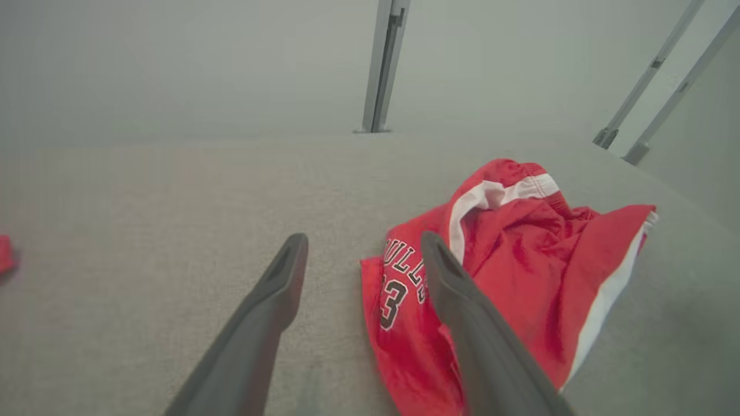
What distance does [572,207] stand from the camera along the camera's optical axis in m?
0.340

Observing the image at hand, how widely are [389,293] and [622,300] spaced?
23.0 cm

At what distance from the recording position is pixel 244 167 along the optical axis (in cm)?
31.4

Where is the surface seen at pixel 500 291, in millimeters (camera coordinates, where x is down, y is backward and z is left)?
(45, -181, -82)

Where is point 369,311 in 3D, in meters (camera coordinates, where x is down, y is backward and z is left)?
(0.061, -0.191, 0.002)

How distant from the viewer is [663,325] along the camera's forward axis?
24.0 centimetres

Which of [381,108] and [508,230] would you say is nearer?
[508,230]

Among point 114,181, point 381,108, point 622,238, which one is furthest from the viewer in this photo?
point 381,108

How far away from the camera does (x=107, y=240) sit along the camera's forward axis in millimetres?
213

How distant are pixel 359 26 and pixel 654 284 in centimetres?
64.0

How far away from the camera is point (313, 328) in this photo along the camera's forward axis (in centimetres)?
18.6

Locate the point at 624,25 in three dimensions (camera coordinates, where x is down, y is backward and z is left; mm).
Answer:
(-586, -797, -752)

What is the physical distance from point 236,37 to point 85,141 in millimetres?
352

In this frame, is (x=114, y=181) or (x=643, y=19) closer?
(x=114, y=181)

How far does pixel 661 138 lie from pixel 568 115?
35.9cm

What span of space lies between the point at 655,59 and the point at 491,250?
1.294 meters

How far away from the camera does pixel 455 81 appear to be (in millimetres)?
749

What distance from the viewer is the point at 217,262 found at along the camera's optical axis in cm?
21.1

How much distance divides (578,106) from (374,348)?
1.175m

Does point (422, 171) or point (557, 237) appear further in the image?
point (422, 171)

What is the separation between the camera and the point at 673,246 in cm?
32.4

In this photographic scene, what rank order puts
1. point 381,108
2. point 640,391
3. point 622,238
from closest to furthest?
point 640,391 → point 622,238 → point 381,108

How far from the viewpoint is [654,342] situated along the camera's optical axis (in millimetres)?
227
